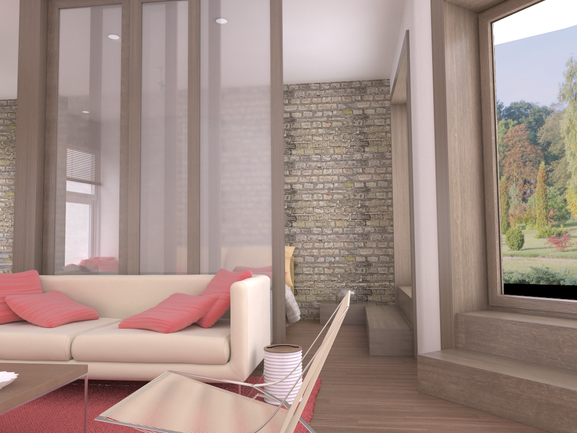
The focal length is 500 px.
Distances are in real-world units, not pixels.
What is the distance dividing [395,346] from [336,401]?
1452 millimetres

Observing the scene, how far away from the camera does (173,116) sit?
4.23 meters

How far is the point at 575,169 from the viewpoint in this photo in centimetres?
323

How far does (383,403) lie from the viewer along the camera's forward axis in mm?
3050

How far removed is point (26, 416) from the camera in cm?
283

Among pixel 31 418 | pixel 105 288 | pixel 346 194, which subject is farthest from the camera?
pixel 346 194

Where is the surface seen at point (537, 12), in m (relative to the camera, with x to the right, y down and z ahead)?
(1.73, -1.42, 3.47)

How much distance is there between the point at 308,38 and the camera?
5.47 m

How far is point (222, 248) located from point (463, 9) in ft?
8.62

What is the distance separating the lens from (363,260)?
668 cm

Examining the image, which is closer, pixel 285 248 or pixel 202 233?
pixel 202 233

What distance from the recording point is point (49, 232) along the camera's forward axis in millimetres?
4348

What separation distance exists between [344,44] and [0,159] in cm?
538

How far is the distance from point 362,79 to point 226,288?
14.4ft

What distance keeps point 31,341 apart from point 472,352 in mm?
2833

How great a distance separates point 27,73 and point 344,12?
296 cm

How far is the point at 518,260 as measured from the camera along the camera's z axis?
11.6ft

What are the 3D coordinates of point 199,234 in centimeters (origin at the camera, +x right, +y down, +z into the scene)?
(-73, 15, 407)

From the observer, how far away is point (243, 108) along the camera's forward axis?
410 centimetres

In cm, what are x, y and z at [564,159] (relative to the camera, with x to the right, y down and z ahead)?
(182, -37, 329)

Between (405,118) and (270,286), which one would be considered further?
(405,118)

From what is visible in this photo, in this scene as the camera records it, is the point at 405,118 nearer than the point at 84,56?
No

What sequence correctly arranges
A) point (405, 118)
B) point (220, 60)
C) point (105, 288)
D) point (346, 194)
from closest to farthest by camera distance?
1. point (105, 288)
2. point (220, 60)
3. point (405, 118)
4. point (346, 194)
